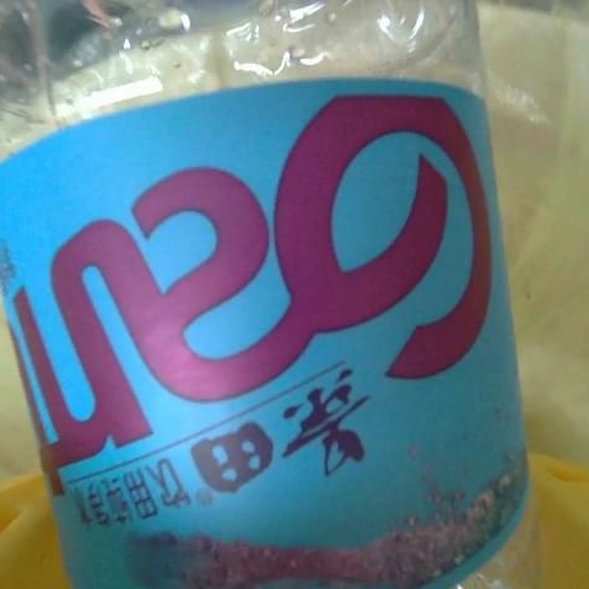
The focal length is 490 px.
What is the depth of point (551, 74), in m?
0.110
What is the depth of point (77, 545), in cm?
6.4
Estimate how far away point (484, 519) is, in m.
0.061
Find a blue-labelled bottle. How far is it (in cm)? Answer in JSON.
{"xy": [239, 196], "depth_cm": 5.1}
